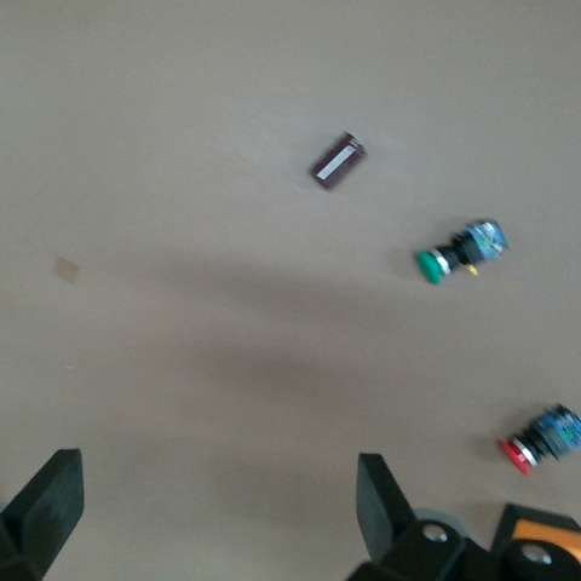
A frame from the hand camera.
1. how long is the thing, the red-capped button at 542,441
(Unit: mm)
79
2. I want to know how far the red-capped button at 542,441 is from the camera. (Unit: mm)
486
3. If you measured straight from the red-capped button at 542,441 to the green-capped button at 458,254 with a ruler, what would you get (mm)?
220
